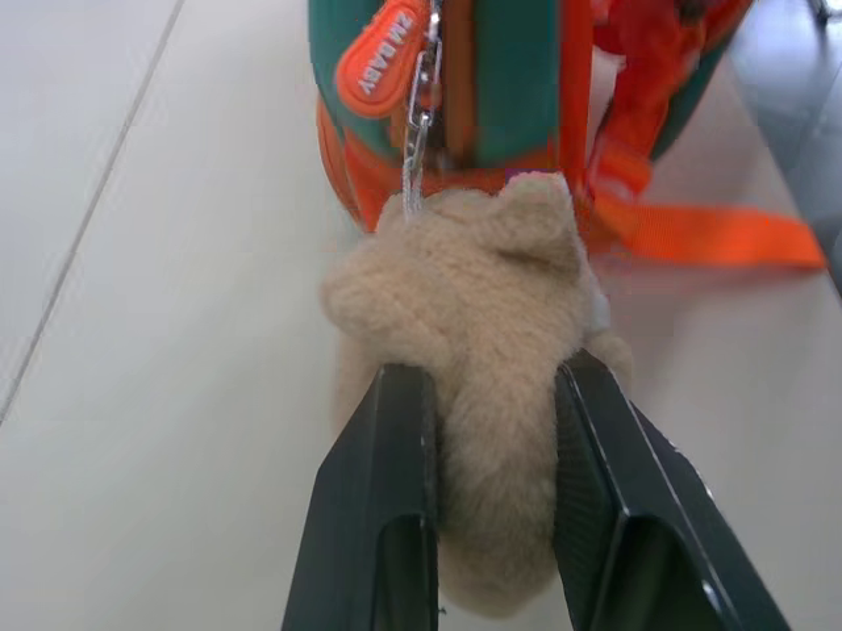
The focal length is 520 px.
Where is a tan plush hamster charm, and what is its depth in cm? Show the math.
Pixel: (474, 317)
Edges: (415, 216), (553, 575)
Apparent size = √((553 − 415)² + (575 − 216)²) = 385 px
True size ≈ 6.4 cm
Depth = focal length × true size ÷ apparent size = 520 × 6.4 ÷ 385 = 8.6 cm
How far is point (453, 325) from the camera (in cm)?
8.2
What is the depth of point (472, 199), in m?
0.10
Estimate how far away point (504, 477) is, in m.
0.07
